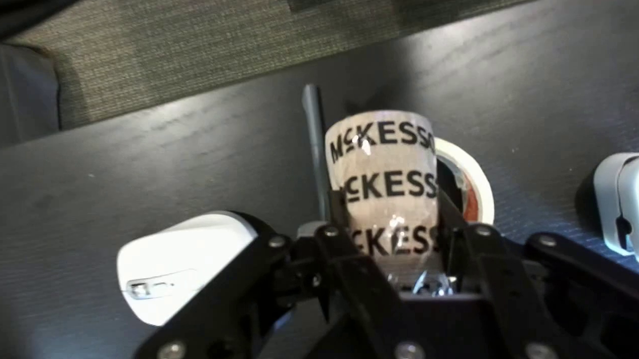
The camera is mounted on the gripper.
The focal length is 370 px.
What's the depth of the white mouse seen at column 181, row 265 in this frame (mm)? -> 221mm
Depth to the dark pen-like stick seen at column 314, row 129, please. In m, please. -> 0.242m
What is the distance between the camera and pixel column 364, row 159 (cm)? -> 15.2cm
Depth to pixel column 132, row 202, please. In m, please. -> 0.256m
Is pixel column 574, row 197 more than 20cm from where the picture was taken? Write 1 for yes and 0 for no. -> 1
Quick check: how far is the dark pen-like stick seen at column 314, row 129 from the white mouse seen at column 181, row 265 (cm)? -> 11.7cm
